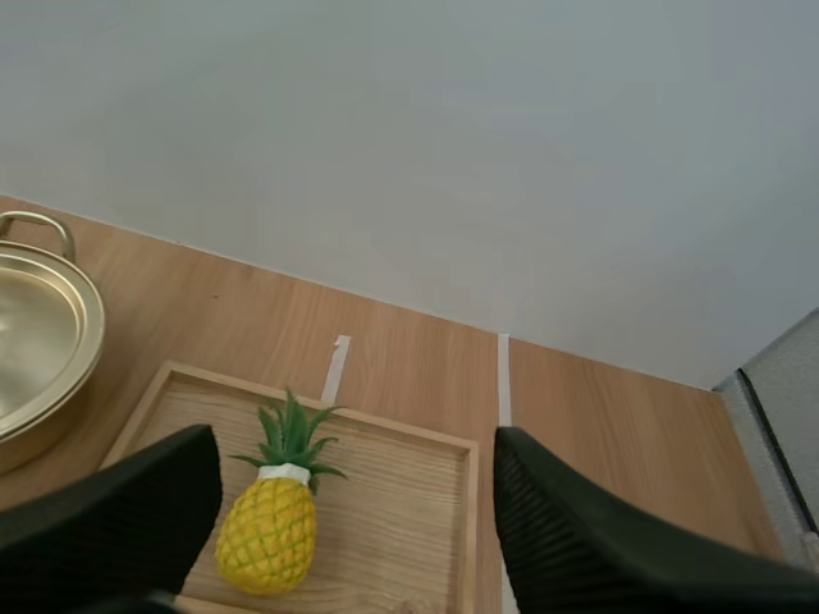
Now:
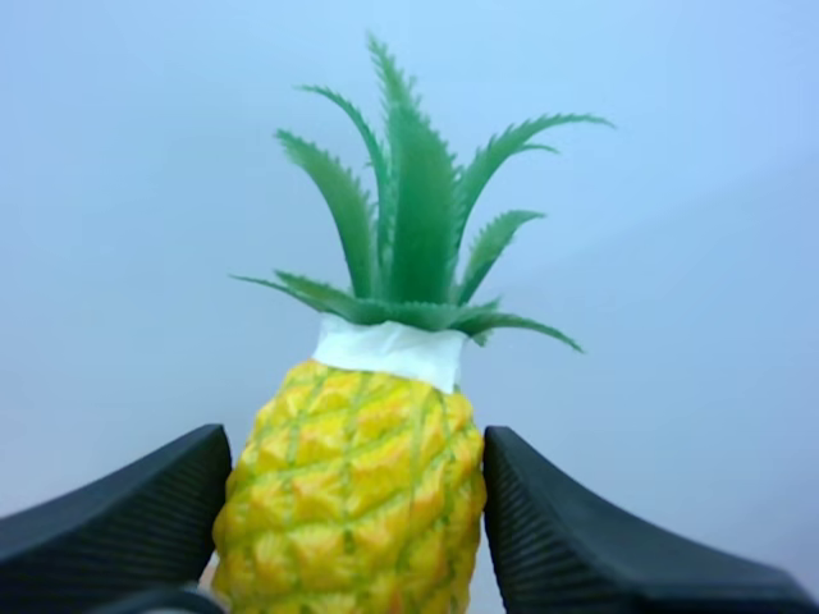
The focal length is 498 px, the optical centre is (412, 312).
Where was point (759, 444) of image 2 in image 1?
[686, 157]
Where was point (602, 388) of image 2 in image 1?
[567, 80]
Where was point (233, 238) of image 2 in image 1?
out of view
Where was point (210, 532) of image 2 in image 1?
on the gripper
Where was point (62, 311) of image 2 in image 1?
out of view
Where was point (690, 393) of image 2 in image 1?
[642, 94]
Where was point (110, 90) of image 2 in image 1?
out of view
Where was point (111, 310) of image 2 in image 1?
out of view
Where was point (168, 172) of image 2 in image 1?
out of view
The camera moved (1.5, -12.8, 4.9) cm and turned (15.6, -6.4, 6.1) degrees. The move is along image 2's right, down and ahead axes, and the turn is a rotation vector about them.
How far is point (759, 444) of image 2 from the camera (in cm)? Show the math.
Same point in image 1: (686, 157)
Lens distortion: small
Without the rotation = (686, 157) rotated by (-15.6, 6.4, -6.1) degrees = (734, 261)
Parallax in y = 261 − 444 = -183 px
Pixels from centre = 261 − 312 = -51 px
Depth = (focal length × move down − pixels from centre × move ahead) / parallax = (498 × (-12.8) − (-51) × 4.9) / (-183) = (-6374.4 − (-249.9)) / (-183) = -6124.5 / (-183) = 33.5 cm
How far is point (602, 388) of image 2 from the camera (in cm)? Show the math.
Same point in image 1: (567, 80)
Lens distortion: small
Without the rotation = (567, 80) rotated by (-15.6, 6.4, -6.1) degrees = (596, 207)
Parallax in y = 207 − 388 = -181 px
Pixels from centre = 207 − 312 = -105 px
Depth = (focal length × move down − pixels from centre × move ahead) / parallax = (498 × (-12.8) − (-105) × 4.9) / (-181) = (-6374.4 − (-514.5)) / (-181) = -5859.9 / (-181) = 32.4 cm
